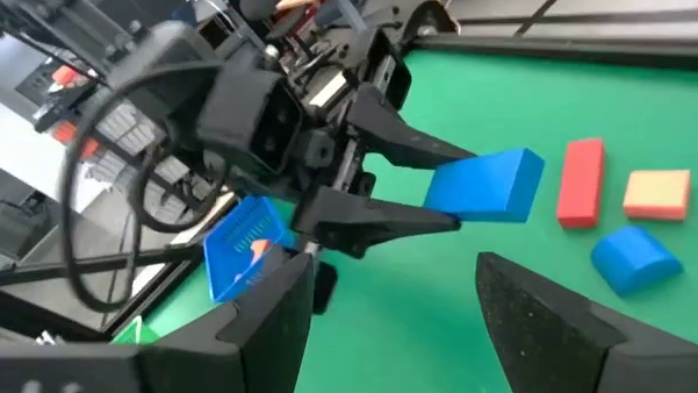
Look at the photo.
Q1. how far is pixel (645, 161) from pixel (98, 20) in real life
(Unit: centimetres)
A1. 45.8

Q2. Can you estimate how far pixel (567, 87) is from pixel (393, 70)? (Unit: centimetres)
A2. 21.5

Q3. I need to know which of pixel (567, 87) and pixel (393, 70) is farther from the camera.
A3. pixel (567, 87)

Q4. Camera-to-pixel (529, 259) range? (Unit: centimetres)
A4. 28.3

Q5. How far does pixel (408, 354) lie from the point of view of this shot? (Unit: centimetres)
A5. 29.7

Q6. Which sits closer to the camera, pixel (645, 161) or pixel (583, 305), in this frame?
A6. pixel (583, 305)

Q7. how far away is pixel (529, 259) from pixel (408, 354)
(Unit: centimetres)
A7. 12.0

